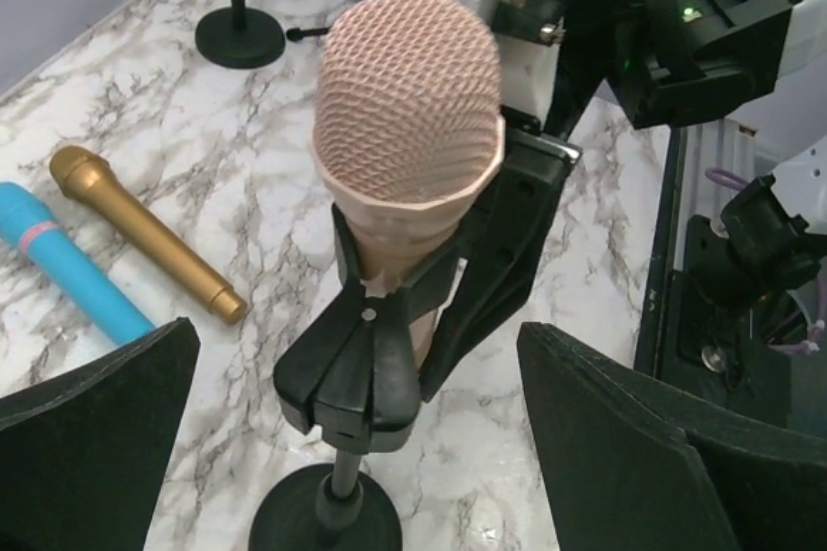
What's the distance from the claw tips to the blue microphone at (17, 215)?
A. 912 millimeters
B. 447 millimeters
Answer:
B.
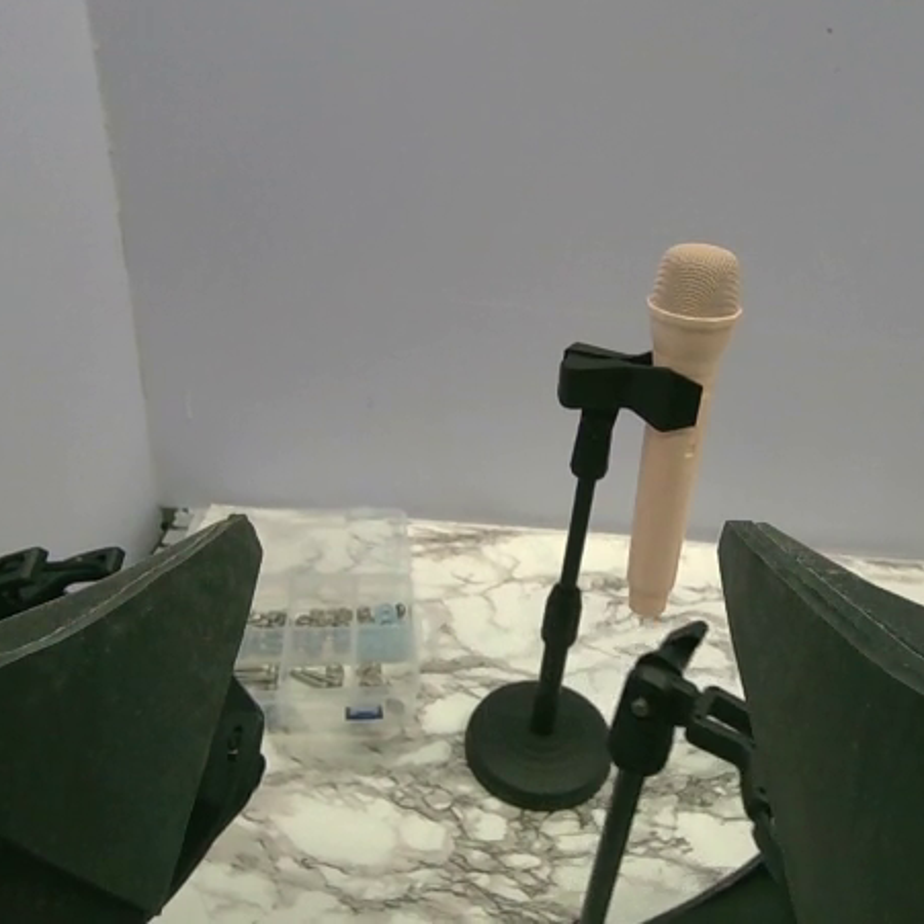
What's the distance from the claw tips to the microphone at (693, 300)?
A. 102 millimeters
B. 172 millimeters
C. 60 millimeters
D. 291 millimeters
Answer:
D.
